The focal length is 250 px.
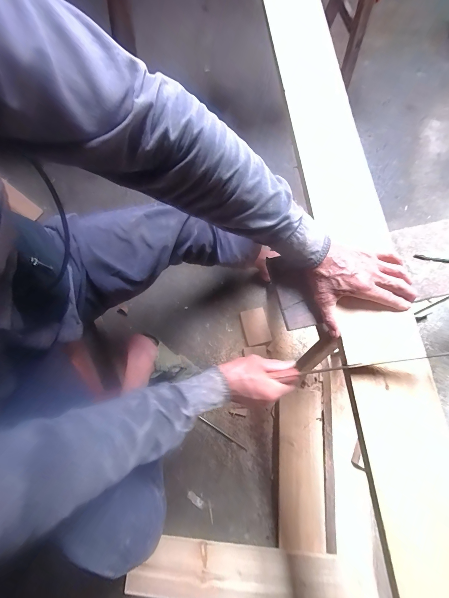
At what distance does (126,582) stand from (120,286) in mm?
794

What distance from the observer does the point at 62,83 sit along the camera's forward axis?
19.0cm

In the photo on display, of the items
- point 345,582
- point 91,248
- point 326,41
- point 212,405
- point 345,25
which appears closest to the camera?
point 212,405

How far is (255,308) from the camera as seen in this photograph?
86.4cm

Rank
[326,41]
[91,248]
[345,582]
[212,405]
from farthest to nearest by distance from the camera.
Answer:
[345,582] → [326,41] → [91,248] → [212,405]

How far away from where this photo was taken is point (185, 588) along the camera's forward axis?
631mm

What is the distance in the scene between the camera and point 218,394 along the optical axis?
1.200ft

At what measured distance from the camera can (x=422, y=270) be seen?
0.423m

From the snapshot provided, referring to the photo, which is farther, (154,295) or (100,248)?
(154,295)

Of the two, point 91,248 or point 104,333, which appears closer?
point 91,248

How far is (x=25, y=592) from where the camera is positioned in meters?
0.729

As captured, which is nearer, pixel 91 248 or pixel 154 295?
pixel 91 248

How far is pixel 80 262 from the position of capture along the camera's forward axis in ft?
1.531

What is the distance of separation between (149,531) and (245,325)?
0.574 m

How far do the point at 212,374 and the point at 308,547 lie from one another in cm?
66.2

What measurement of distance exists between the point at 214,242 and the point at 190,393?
1.212 ft

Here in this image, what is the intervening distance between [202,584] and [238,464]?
10.88 inches

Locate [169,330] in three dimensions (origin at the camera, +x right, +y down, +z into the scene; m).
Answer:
(-0.196, 0.112, 0.870)

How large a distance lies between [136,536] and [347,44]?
1652mm

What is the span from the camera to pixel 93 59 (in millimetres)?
197

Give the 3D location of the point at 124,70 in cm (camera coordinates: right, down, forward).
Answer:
(-8.5, -19.4, 20.8)

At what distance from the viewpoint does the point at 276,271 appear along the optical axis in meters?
0.429

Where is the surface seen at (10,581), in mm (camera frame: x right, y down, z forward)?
(-645, 849, 738)
